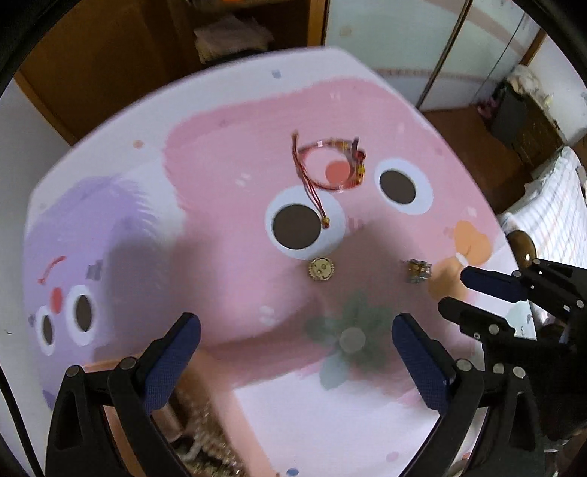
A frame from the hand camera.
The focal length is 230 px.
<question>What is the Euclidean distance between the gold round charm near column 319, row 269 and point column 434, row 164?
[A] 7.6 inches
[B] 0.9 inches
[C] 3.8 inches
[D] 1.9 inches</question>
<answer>[A] 7.6 inches</answer>
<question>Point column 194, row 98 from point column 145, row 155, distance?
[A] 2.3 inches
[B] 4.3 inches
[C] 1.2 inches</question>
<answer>[B] 4.3 inches</answer>
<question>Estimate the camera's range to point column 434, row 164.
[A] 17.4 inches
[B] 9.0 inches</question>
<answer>[B] 9.0 inches</answer>
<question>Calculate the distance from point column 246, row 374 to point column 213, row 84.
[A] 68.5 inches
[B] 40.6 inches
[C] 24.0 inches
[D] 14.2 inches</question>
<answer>[D] 14.2 inches</answer>
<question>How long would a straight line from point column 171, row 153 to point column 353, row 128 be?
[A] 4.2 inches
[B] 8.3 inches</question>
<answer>[B] 8.3 inches</answer>
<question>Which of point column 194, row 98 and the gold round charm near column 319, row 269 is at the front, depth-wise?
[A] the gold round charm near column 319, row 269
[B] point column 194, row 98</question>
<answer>[A] the gold round charm near column 319, row 269</answer>
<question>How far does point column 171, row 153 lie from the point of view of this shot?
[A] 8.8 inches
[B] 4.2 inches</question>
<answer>[A] 8.8 inches</answer>
